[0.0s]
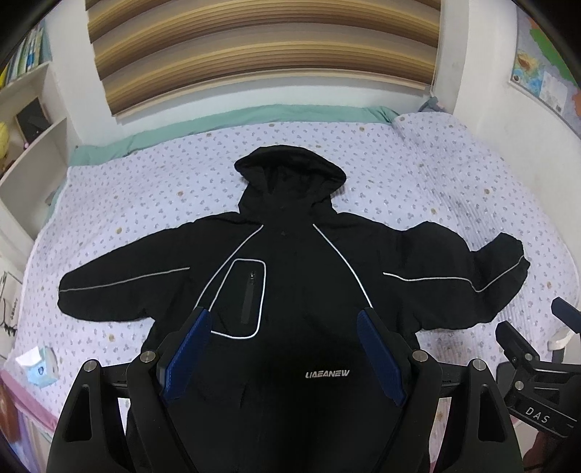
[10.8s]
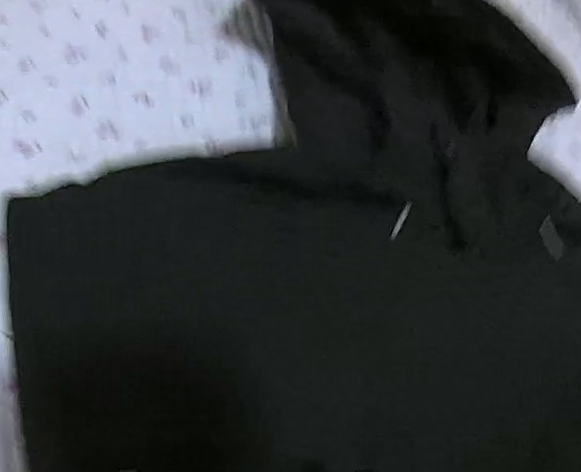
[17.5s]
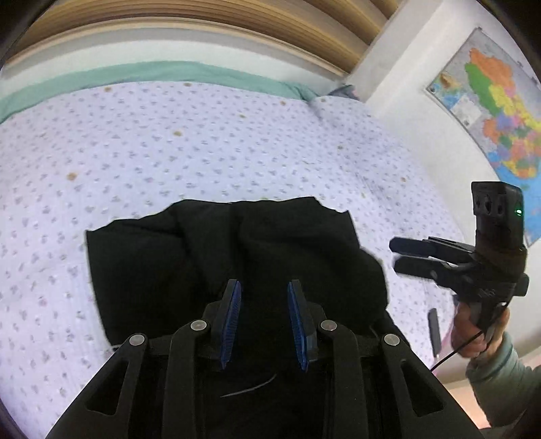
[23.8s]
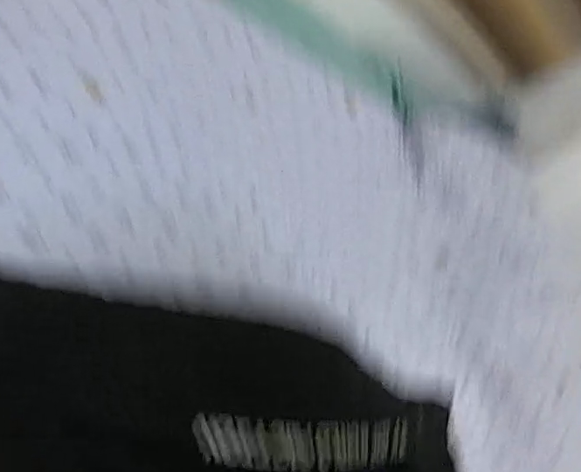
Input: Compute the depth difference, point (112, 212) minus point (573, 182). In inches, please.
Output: -23.2 inches
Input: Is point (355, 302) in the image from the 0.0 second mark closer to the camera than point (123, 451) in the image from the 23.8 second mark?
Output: no
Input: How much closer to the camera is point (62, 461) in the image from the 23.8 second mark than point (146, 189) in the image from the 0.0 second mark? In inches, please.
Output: 14.1 inches
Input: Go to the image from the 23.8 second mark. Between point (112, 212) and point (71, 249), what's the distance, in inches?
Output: 2.0 inches
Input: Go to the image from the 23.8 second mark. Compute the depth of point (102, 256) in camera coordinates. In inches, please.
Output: 13.7 inches
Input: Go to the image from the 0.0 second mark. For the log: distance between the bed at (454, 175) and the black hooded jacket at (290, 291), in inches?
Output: 23.2 inches
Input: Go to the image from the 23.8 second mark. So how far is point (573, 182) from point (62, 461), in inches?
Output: 40.3 inches
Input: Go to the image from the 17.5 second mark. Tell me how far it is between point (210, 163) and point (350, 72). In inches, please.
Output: 33.0 inches
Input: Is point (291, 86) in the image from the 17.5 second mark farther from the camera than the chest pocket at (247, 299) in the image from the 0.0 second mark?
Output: yes
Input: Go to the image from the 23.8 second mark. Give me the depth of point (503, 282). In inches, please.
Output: 29.6 inches
